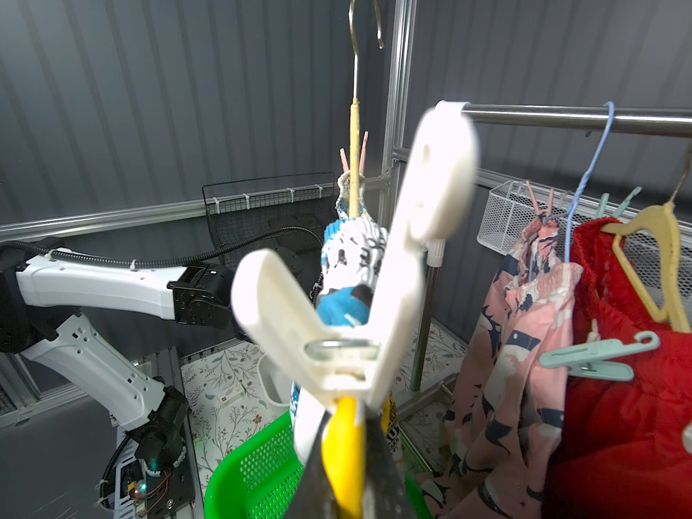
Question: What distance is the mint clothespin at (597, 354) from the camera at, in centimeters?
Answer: It's 22.0 cm away.

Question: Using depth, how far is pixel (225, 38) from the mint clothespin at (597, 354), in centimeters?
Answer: Around 78.8 cm, point to point.

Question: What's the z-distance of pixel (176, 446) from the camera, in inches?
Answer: Around 22.3 in.

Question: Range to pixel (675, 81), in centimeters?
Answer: Close to 43.0 cm.

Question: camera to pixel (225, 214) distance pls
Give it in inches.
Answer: That's 29.8 in.

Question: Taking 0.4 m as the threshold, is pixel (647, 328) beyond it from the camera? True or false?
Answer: false

